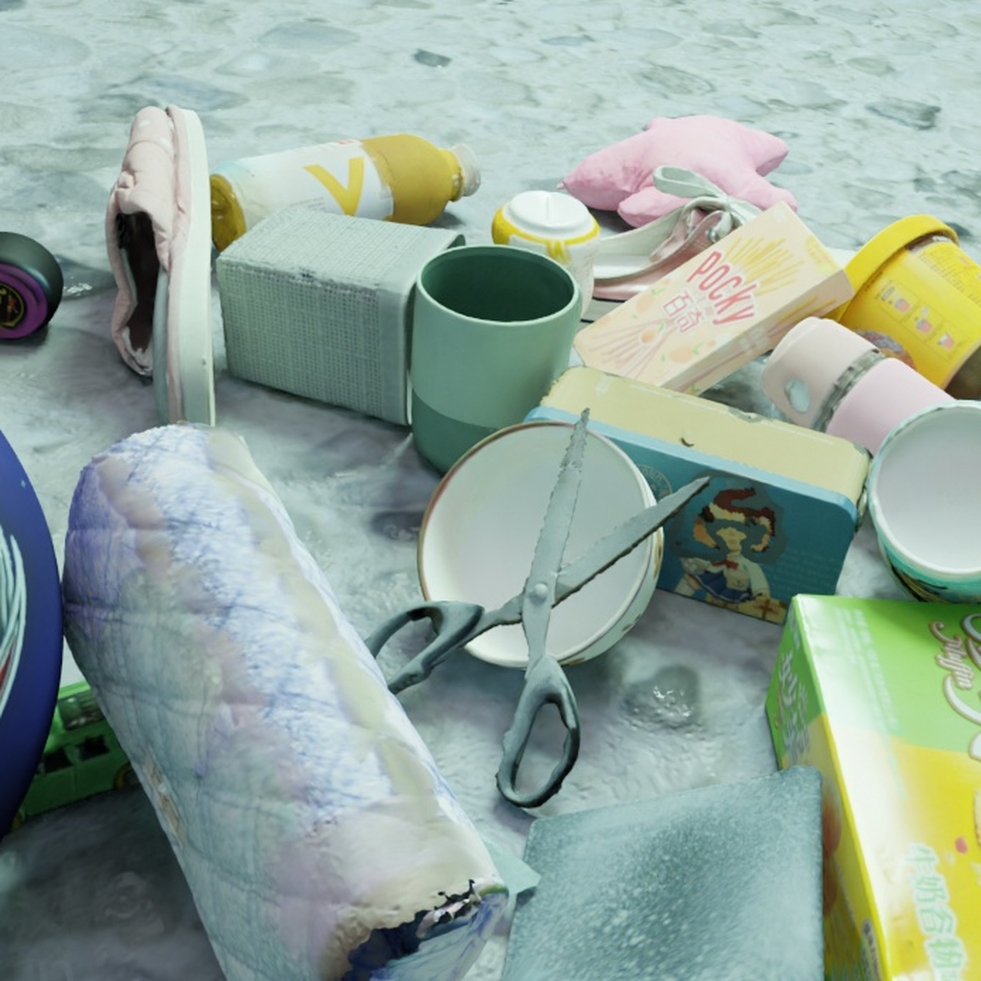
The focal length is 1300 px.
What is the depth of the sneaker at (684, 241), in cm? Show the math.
Edges: (585, 320), (761, 209)
Physical size across the view ~ 13.8 cm
Size in the image = sqrt((761 - 585)**2 + (320 - 209)**2) = 208 px
Distance = focal length * physical size / size in the image = 1300 * 13.8 / 208 = 86.2 cm
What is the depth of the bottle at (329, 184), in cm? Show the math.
Edges: (210, 203), (478, 172)
Physical size across the view ~ 18.0 cm
Size in the image = sqrt((478 - 210)**2 + (203 - 172)**2) = 270 px
Distance = focal length * physical size / size in the image = 1300 * 18.0 / 270 = 86.7 cm
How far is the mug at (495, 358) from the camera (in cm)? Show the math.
Edges: (449, 250), (449, 468)
Physical size across the view ~ 11.8 cm
Size in the image = 468 - 250 = 218 px
Distance = focal length * physical size / size in the image = 1300 * 11.8 / 218 = 70.4 cm
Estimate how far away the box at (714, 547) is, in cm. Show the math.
Edges: (526, 416), (859, 516)
Physical size across the view ~ 17.4 cm
Size in the image = sqrt((859 - 526)**2 + (516 - 416)**2) = 348 px
Distance = focal length * physical size / size in the image = 1300 * 17.4 / 348 = 65.0 cm
